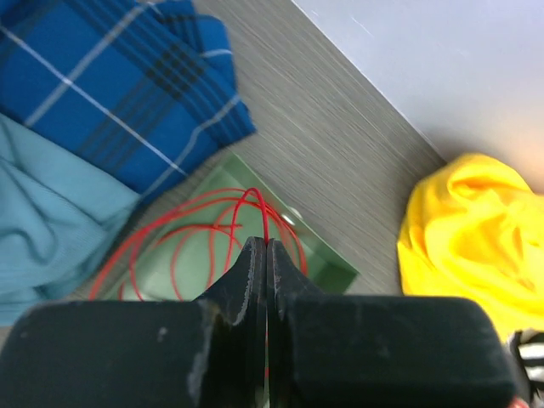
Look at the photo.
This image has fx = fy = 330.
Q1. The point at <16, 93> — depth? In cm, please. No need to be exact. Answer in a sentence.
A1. The distance between the lens and the point at <16, 93> is 24 centimetres.

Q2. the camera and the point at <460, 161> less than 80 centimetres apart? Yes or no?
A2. Yes.

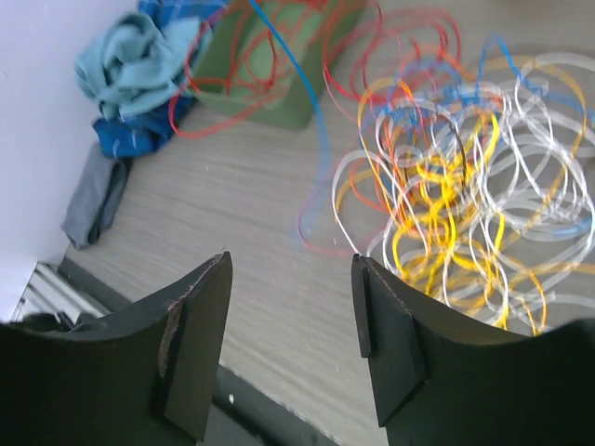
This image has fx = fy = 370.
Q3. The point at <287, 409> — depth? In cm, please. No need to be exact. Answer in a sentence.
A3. The distance between the lens and the point at <287, 409> is 36 centimetres.

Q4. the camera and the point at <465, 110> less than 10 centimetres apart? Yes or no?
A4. No.

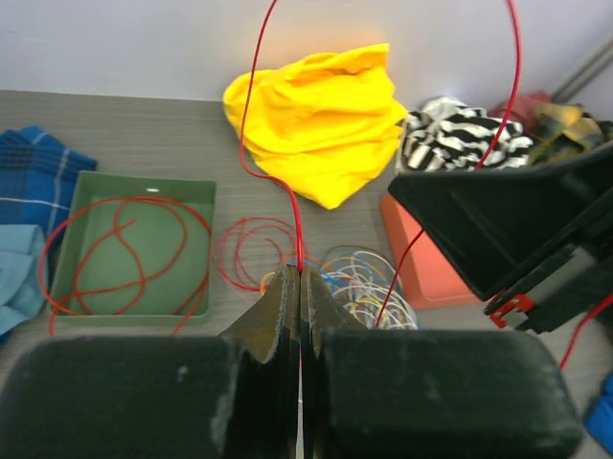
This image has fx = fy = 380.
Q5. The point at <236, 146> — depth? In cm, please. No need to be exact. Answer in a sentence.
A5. The distance between the lens and the point at <236, 146> is 65 centimetres.

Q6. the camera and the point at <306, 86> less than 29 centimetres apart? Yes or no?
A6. No.

